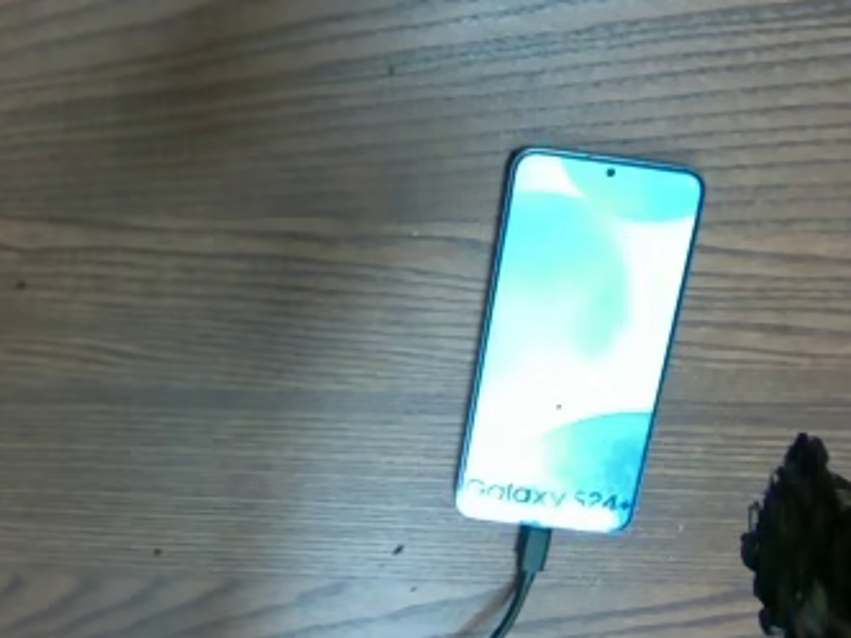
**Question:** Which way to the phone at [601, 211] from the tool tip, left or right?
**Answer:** Pretty sure it's right.

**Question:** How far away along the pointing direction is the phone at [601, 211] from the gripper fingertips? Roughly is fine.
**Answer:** That'd be 0.22 meters.

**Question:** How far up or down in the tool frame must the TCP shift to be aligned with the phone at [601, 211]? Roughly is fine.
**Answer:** Move 0.07 meters down.

